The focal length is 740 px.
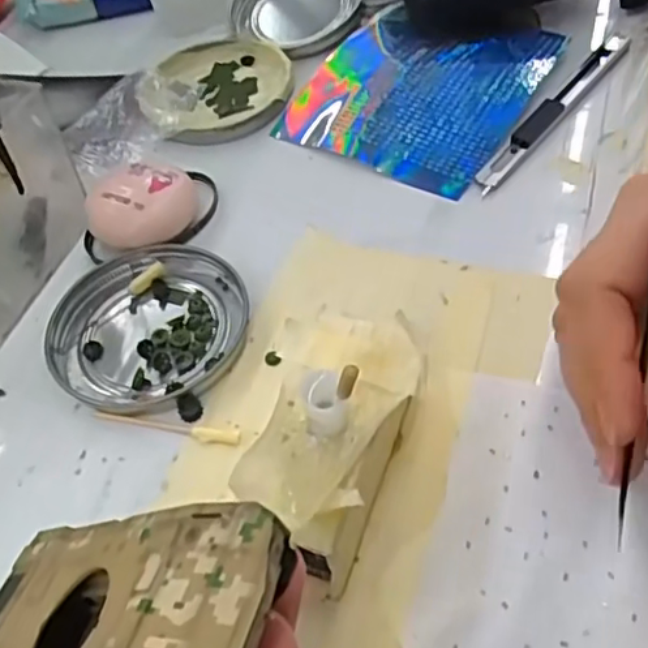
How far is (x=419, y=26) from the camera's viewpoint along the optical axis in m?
0.39

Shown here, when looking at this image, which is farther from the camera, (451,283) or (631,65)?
(631,65)

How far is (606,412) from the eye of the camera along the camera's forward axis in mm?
205

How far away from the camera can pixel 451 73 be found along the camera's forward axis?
367mm

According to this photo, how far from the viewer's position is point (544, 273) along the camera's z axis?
0.984 feet

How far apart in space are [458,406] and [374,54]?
0.21m

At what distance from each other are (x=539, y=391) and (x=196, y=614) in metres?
0.17

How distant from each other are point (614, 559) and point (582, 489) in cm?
2.4

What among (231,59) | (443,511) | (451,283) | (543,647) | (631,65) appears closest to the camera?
(543,647)

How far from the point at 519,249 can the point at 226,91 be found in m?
0.19

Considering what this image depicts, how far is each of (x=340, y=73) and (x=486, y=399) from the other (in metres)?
0.20

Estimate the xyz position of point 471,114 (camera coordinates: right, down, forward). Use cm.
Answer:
(7.0, -10.0, 35.3)

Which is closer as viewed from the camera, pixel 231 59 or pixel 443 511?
pixel 443 511

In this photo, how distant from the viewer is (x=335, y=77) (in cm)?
38.1

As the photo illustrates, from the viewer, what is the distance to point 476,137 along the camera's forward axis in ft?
1.14

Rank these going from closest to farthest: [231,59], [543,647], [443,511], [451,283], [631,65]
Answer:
[543,647] < [443,511] < [451,283] < [631,65] < [231,59]

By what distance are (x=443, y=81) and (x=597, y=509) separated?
221 mm

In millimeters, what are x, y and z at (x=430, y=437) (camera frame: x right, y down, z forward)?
(37, 39, 257)

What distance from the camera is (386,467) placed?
0.25 meters

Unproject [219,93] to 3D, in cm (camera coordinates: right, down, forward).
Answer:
(-5.7, -12.6, 39.9)

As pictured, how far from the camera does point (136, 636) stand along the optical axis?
0.426 ft

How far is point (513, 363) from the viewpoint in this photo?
10.65 inches

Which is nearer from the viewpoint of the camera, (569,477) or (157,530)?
(157,530)
